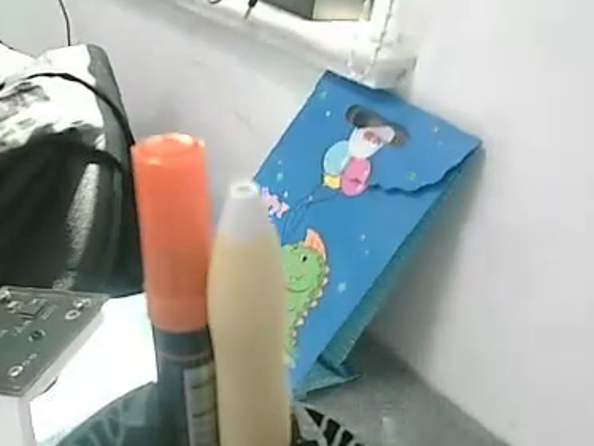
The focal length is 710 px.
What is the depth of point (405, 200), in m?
0.575
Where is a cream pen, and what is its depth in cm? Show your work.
Location: (246, 294)
Endpoints: (220, 421), (290, 417)
Apparent span = √((290 - 220)² + (421 - 417)²) = 70 px
Actual span ≈ 1.1 cm
Depth = focal length × actual span / apparent span = 710 × 1.1 / 70 = 11.2 cm
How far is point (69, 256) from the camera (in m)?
0.717
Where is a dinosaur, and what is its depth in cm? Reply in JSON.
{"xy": [307, 273], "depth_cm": 61.8}
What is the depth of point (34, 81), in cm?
72.5
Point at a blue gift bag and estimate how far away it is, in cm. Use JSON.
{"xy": [353, 180], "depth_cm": 60.8}
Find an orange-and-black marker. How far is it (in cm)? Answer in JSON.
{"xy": [169, 162], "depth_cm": 10.3}
